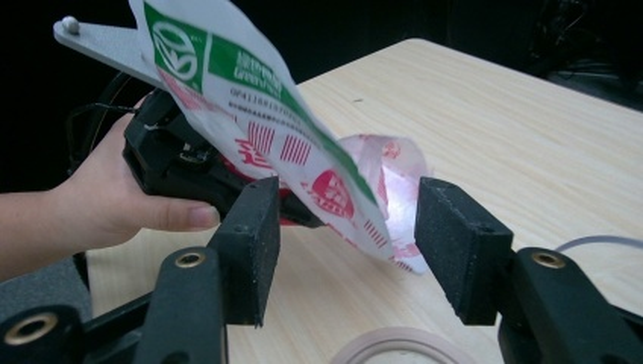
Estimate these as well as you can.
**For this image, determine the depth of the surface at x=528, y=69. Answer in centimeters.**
Looking through the camera, the surface at x=528, y=69 is about 152 cm away.

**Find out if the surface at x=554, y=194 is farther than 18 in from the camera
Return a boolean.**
false

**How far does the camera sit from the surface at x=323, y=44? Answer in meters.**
The distance between the lens and the surface at x=323, y=44 is 1.33 m.

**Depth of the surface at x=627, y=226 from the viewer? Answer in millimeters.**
Relative to the camera, the surface at x=627, y=226 sits at a depth of 279 mm.

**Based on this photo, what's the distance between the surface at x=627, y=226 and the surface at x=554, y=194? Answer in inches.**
distance from the surface at x=627, y=226 to the surface at x=554, y=194 is roughly 2 in

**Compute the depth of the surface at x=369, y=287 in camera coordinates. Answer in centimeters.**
The distance between the lens and the surface at x=369, y=287 is 27 cm.

